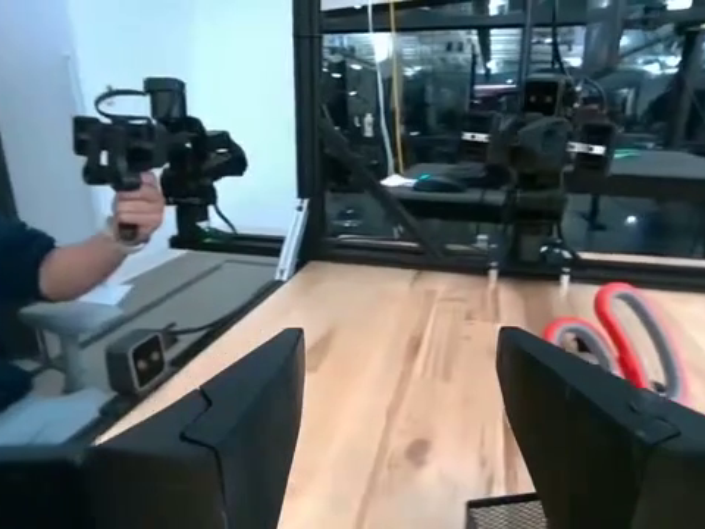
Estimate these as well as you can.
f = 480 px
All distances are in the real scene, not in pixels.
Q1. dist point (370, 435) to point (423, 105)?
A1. Around 340.8 centimeters.

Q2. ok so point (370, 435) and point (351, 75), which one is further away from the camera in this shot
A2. Point (351, 75).

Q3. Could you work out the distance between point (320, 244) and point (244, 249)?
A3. Around 14.7 centimeters.

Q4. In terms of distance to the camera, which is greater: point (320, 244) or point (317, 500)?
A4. Point (320, 244).

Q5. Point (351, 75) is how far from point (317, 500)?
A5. Around 355.9 centimeters.

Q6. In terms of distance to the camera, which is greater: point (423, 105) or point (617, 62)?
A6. Point (423, 105).

